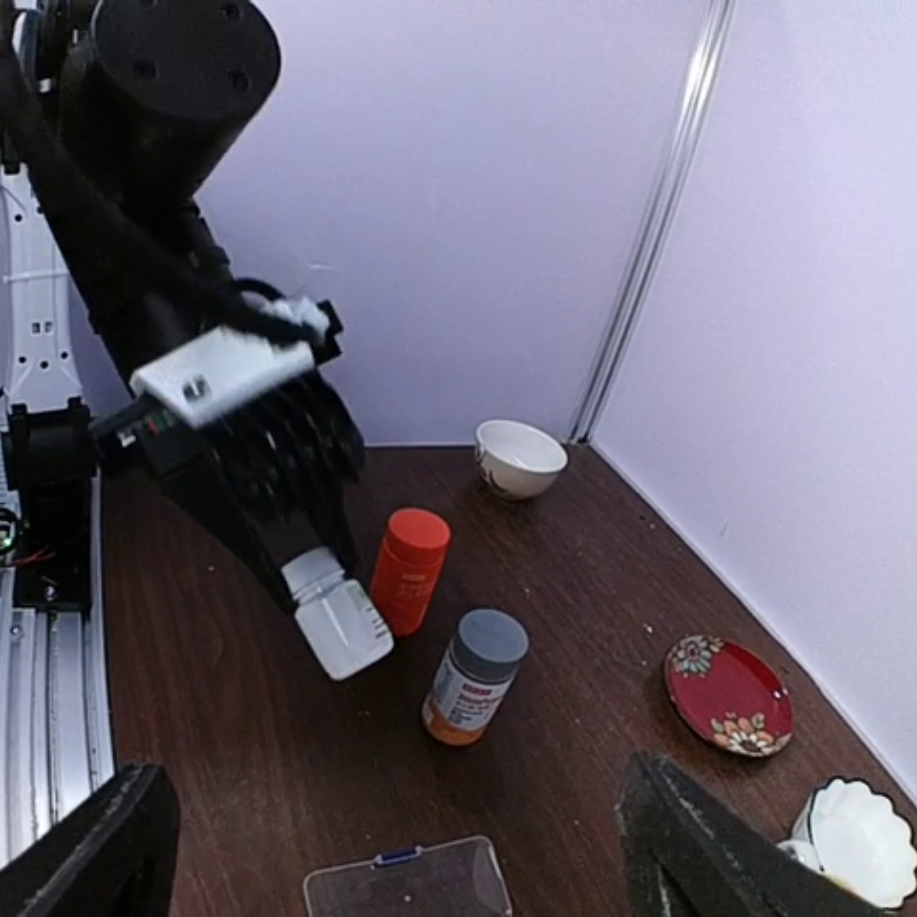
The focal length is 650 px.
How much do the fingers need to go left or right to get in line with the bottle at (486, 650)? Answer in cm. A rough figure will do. right by 6 cm
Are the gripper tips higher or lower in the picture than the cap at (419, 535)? lower
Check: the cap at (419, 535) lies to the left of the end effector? no
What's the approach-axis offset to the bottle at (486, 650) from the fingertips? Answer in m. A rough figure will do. about 0.27 m
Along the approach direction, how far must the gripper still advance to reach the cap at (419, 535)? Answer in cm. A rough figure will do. about 38 cm
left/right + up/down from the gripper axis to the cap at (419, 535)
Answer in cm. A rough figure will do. right by 2 cm, then down by 18 cm
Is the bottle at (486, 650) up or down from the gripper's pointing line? down
